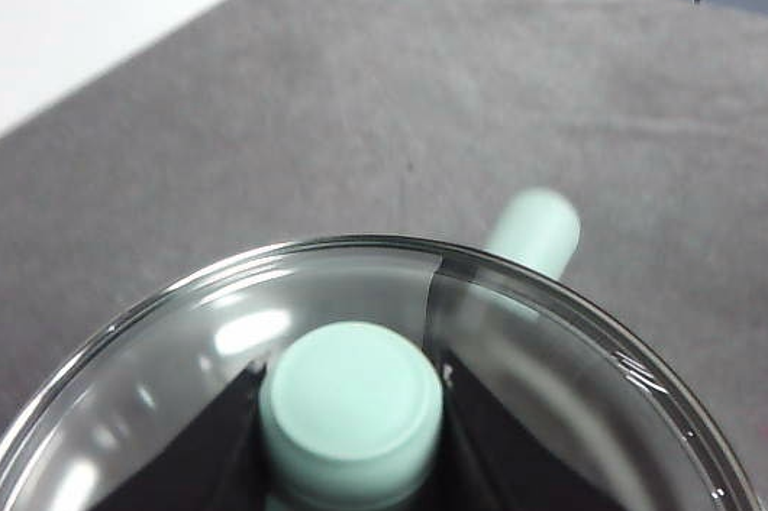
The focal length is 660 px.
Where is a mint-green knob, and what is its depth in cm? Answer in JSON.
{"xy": [351, 407], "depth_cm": 10.3}
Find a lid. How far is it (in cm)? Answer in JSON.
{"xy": [577, 378], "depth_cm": 16.2}
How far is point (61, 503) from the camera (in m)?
0.146
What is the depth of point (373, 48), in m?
0.592
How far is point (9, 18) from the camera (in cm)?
47.6
